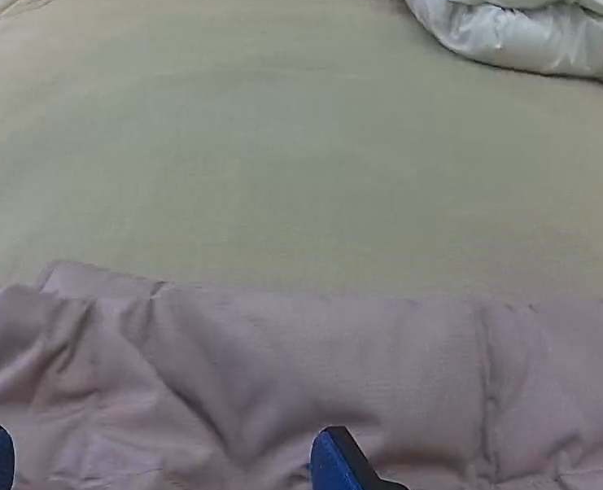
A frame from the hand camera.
The surface at (102, 237) lies at roughly 30 cm from the camera.
The z-distance from the camera to the surface at (370, 247) is 31 cm.
Out of the surface at (63, 177) and the surface at (23, 9), closest to the camera is the surface at (63, 177).
The direct distance between the surface at (487, 200) and the surface at (370, 247) works out to 12 cm.
Going straight from the surface at (528, 106) to the surface at (23, 9) covers 97 cm.
